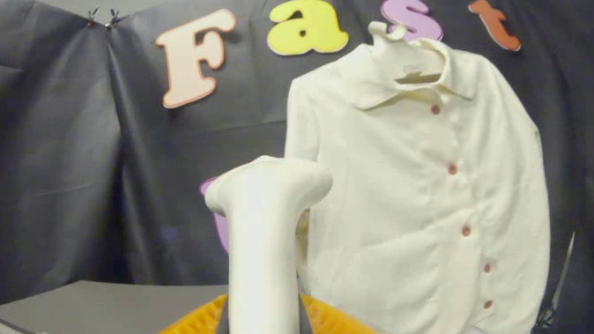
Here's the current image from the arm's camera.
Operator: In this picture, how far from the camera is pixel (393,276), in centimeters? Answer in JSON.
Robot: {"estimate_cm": 33.2}
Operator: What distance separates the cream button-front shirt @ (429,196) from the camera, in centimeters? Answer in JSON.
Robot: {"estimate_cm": 35.8}
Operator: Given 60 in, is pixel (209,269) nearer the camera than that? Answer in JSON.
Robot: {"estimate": true}
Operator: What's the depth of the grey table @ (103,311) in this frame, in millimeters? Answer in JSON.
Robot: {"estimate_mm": 344}
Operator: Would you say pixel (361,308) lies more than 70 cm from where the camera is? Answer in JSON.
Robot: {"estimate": false}
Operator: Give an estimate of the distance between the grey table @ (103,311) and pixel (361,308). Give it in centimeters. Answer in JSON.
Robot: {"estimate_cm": 41.1}
